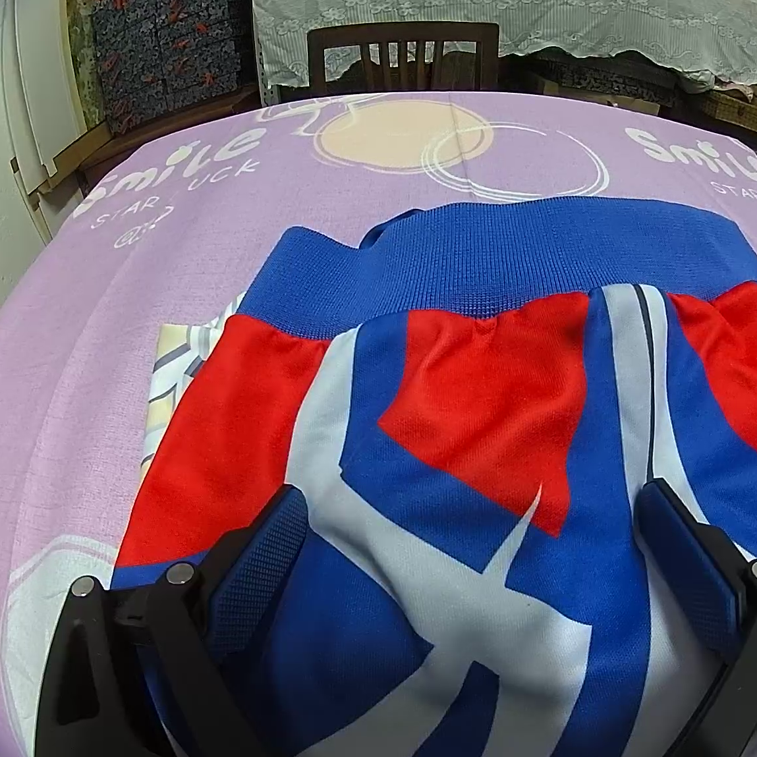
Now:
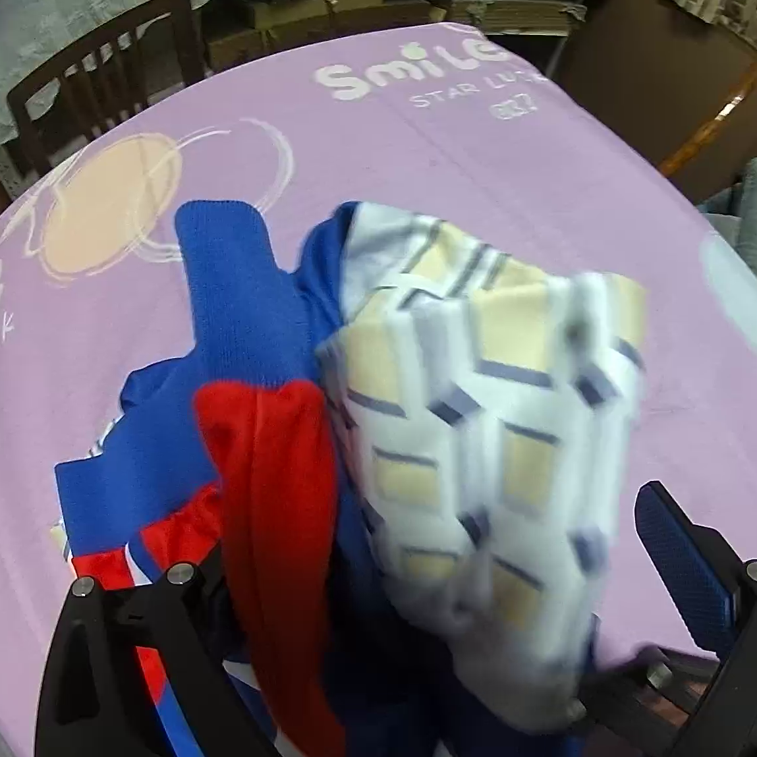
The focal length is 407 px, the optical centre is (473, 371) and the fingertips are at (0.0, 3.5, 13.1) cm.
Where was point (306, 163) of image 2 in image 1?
[623, 184]
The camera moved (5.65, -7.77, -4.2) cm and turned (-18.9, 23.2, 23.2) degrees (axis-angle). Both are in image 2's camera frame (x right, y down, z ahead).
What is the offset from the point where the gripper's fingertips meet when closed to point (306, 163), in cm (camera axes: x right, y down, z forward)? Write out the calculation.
In image 1: (623, 184)
Lens distortion: significant, but it mostly cancels in the depth
With the camera's turn undone = (623, 184) rotated by (18.9, -23.2, -23.2) degrees = (335, -27)
Parallax in y = -27 − 163 = -190 px
Pixels from centre = -27 − 371 = -398 px
Depth = (focal length × move down − pixels from centre × move ahead) / parallax = (407 × (-7.77) − (-398) × (-4.2)) / (-190) = (-3162.39 − 1671.6) / (-190) = -4833.99 / (-190) = 25.4 cm
Right of the camera ≈ -12.4 cm
Down from the camera ≈ -15.5 cm
Offset = (right, down, depth) − fingertips = (-12.4, -15.5, 25.4) − (0.0, 3.5, 13.1) = (-12.4, -19.0, 12.3) cm
Between the fingers? no
